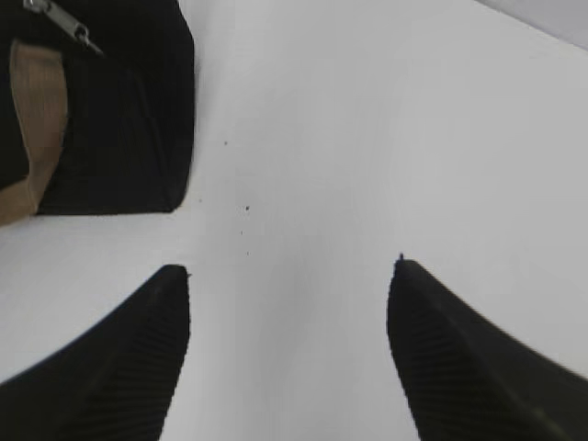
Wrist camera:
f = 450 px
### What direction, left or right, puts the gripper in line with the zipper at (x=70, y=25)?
left

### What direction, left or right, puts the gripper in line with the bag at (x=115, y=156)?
left

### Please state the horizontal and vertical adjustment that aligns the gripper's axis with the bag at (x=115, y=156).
left: 12.2 cm, then down: 3.0 cm

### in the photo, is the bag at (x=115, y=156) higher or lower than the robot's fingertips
higher

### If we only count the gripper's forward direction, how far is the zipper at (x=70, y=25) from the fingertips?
~17.0 cm

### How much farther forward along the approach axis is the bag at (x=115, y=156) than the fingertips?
~21.2 cm

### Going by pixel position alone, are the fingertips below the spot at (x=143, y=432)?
no

